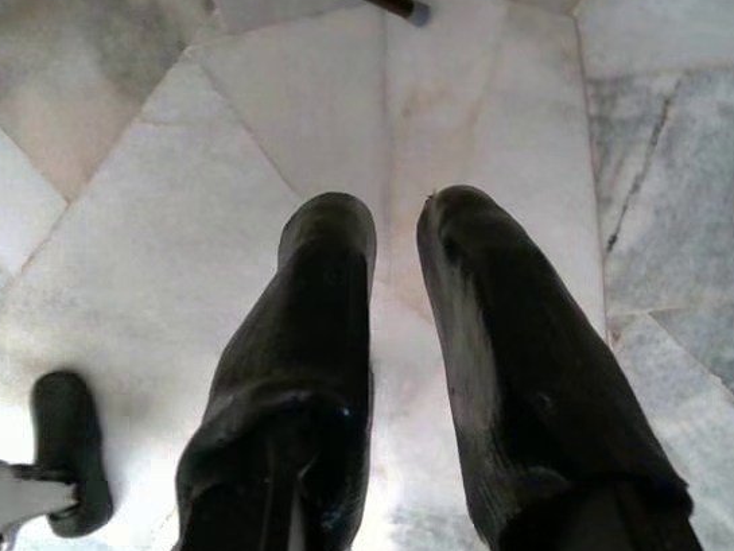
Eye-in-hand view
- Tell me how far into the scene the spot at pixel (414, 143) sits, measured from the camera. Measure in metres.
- It's about 0.669 m away.
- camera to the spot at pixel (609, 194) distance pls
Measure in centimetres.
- The depth is 66.7 cm.
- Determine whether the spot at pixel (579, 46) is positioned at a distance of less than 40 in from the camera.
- Yes.
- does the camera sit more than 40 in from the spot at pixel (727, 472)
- No.
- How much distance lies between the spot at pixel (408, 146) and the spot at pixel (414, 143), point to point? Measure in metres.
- That's roughly 0.007 m.
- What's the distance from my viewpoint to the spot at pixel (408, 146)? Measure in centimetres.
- About 66.9 cm from the camera.
